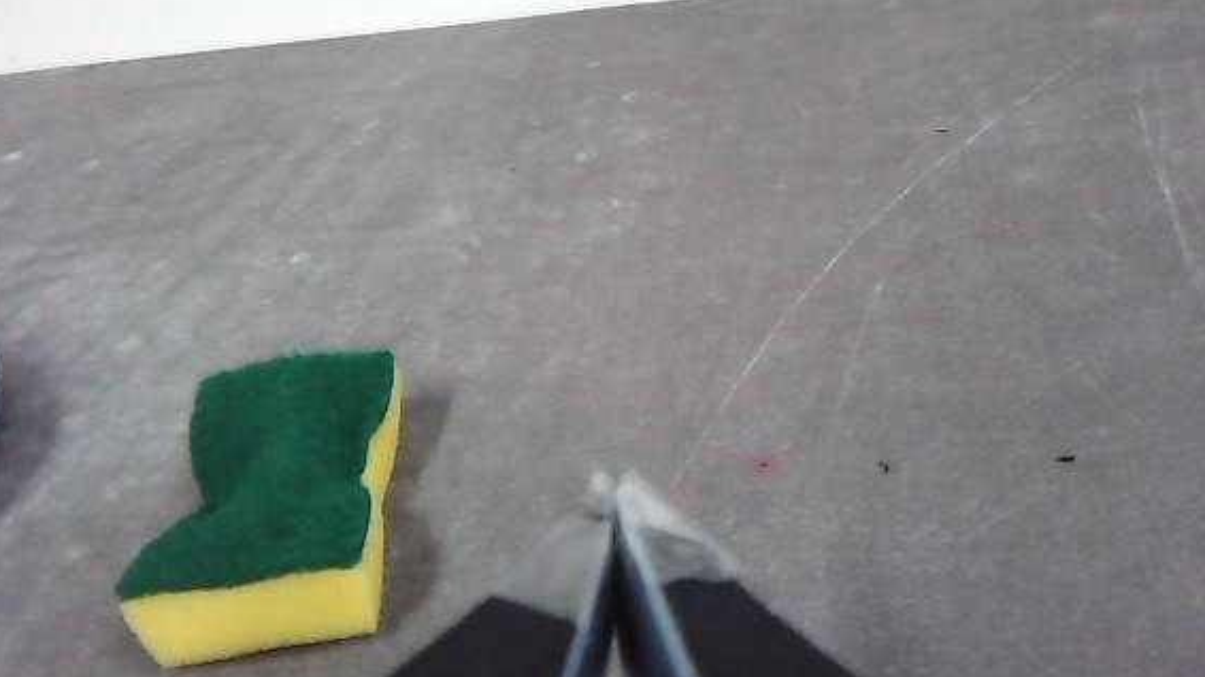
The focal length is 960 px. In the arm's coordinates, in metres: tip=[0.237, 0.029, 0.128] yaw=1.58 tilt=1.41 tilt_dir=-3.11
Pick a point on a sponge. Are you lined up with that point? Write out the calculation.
Sponge: at (275, 567)
Going straight down, the gripper lands: below the image
Offset right in the image: about -0.102 m
Offset up in the image: about 0.097 m
Image right, in the arm's axes = (cos(yaw), sin(yaw)) = (cos(1.58), sin(1.58)) = (-0.009, 1.000)
Image up, in the arm's axes = (-sin(yaw), cos(yaw)) = (-1.000, -0.009)
Move = offset right * image right + offset up * image up = -0.102 * (-0.009, 1.000) + 0.097 * (-1.000, -0.009) = (-0.096, -0.103) m
Target = tip + move = (0.237, 0.029) + (-0.096, -0.103) = (0.141, -0.074) m
Distance to move = sqrt((-0.096)^2 + (-0.103)^2) = 0.141 m
Lined up (within 0.02 m)? 0.141 >= 0.02, so no
